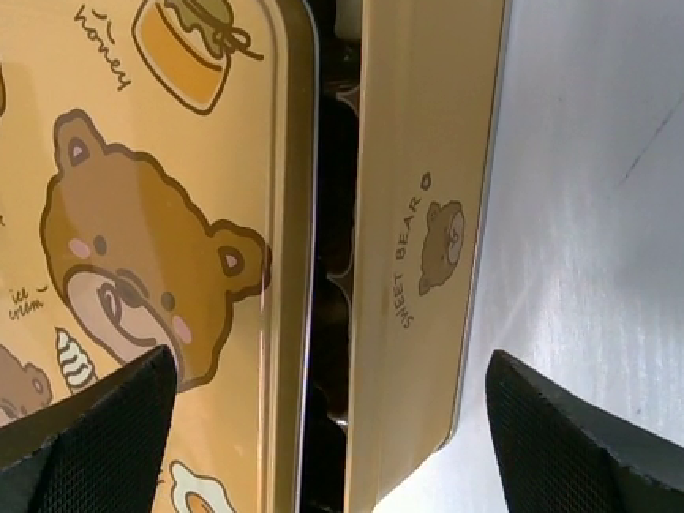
Answer this for the image: the spot at (x=664, y=471) closer to the camera than the gold tin at (x=420, y=229)?
A: No B: Yes
B: Yes
Give the depth of the spot at (x=665, y=100) relative to the camera.
A: 7 cm B: 28 cm C: 57 cm D: 14 cm
D: 14 cm
how far away is the spot at (x=376, y=291) from the camera in this shot
A: 7 cm B: 14 cm
B: 14 cm
the spot at (x=634, y=412) further from lens than the spot at (x=621, y=18)
A: Yes B: No
A: Yes
What's the straight distance from the gold tin at (x=420, y=229) over to the spot at (x=665, y=100)?
A: 6 cm B: 13 cm
A: 6 cm
distance from camera to the spot at (x=626, y=486)?
A: 34 cm B: 8 cm C: 71 cm D: 16 cm
B: 8 cm
